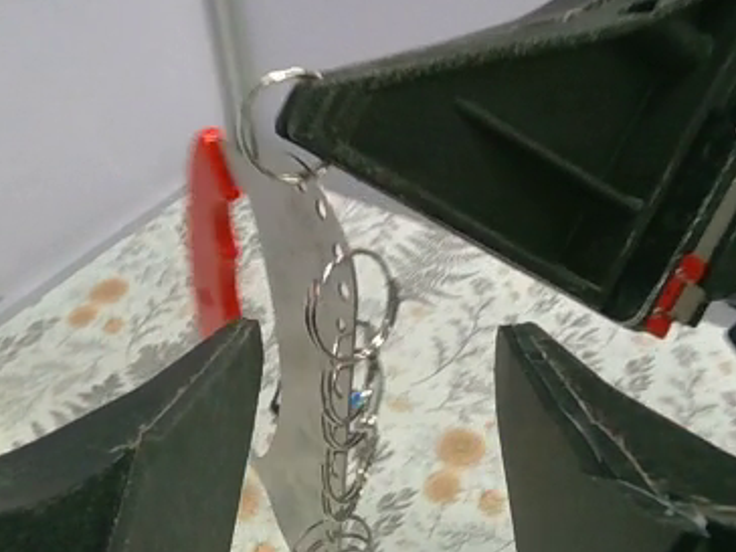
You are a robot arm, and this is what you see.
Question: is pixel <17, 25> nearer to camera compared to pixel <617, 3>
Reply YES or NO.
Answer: NO

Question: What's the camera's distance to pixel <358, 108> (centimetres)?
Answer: approx. 15.5 cm

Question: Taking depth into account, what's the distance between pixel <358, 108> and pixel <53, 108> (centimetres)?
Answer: approx. 72.5 cm

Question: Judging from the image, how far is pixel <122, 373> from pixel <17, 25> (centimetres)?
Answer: approx. 33.9 cm

